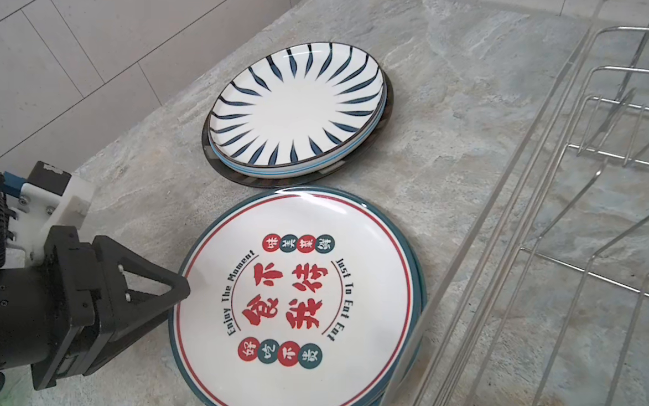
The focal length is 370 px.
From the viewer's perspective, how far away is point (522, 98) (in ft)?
1.397

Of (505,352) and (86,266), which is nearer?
(86,266)

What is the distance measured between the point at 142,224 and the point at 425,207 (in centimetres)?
30.4

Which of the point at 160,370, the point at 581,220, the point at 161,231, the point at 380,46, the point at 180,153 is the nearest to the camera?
the point at 160,370

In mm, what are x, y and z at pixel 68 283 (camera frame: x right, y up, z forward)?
(-146, -43, 191)

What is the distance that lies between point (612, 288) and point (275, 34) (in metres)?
0.533

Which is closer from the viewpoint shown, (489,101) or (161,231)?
(161,231)

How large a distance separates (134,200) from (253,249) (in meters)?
0.199

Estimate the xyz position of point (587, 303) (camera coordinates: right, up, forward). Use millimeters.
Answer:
(180, -67, 284)

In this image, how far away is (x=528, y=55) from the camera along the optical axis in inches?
18.45

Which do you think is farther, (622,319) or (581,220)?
(581,220)

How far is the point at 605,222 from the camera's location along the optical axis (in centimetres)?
32.3

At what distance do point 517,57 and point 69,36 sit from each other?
56.5cm

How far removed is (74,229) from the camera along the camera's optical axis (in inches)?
8.35

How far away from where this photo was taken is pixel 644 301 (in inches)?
11.07

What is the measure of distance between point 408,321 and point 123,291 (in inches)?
7.66

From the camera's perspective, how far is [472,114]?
16.69 inches

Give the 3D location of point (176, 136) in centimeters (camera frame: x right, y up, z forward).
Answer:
(-20.6, 8.4, 49.3)

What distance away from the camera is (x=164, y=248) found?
373 mm

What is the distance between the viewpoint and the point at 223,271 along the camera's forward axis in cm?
32.1

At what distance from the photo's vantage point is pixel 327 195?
1.122 ft

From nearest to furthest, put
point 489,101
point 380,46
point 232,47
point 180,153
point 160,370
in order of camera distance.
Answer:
point 160,370 < point 489,101 < point 180,153 < point 380,46 < point 232,47

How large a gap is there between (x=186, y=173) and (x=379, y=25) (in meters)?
0.341
